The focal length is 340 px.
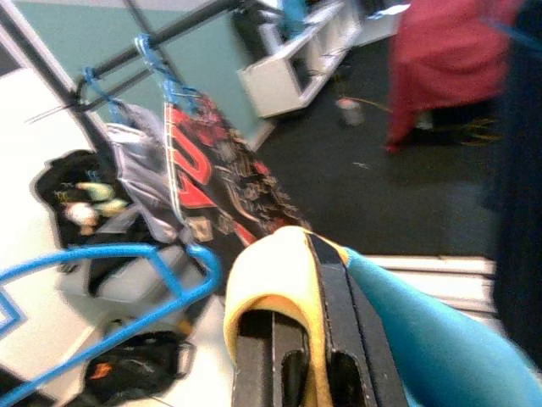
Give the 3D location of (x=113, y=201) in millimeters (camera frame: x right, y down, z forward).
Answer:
(-565, 16, 1222)

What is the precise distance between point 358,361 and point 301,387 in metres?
0.012

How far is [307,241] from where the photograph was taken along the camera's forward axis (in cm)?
8.7

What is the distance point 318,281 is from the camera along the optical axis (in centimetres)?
7.5

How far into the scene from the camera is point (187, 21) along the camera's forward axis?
57.3 centimetres

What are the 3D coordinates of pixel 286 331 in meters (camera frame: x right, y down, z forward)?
(0.003, 0.027, 0.068)

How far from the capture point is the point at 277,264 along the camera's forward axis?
7.7cm

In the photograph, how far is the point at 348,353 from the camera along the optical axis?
6.4 centimetres

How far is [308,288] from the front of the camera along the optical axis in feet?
0.237

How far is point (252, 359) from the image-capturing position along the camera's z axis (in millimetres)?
63

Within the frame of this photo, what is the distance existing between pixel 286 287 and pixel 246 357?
15mm

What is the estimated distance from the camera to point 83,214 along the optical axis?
45.18 inches

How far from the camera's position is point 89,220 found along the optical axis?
45.59 inches

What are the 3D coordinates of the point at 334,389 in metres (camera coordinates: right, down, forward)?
(0.012, 0.036, 0.064)
